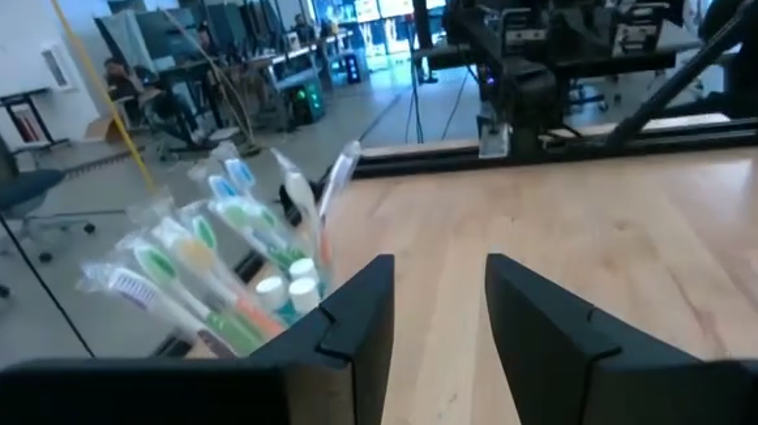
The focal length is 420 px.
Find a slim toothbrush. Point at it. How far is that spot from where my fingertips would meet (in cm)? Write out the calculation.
Where the fingertips would meet: at (437, 268), depth ≈ 11.0 cm
Slim toothbrush: at (129, 286), depth ≈ 25.6 cm
Ahead = object depth - fingertip depth = 25.6 - 11.0 = 14.6 cm
Right of the fingertips ≈ -17.5 cm
Down from the fingertips ≈ 3.7 cm
Straight-line distance = sqrt(ahead^2 + right^2 + down^2) = sqrt(14.6^2 + (-17.5)^2 + 3.7^2) = 23.1 cm
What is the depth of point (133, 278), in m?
0.259
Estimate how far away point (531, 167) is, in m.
0.712
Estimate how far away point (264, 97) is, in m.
4.636
